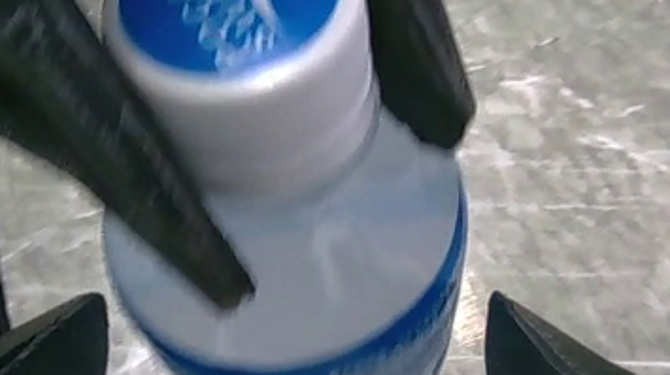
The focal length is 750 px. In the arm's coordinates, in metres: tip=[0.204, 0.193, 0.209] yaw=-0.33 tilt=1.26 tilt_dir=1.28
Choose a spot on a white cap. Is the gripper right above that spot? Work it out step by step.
White cap: pixel (234, 14)
Where the gripper would land: (291, 313)
Offset right in the image ≈ 0.007 m, ignoring height (the point only appears left of the landing spot because of the viewpoint)
Offset up in the image ≈ 0.011 m
Image right, in the arm's axes = (cos(yaw), sin(yaw)) = (cos(-0.33), sin(-0.33)) = (0.946, -0.324)
Image up, in the arm's axes = (-sin(yaw), cos(yaw)) = (0.324, 0.946)
Move = offset right × image right + offset up × image up = 0.007 × (0.946, -0.324) + 0.011 × (0.324, 0.946) = (0.010, 0.008) m
Goal = tip + move = (0.204, 0.193) + (0.010, 0.008) = (0.214, 0.201) m
Distance to move = √(0.010² + 0.008²) = 0.013 m
Lined up (within 0.02 m)? 0.013 < 0.02, so yes
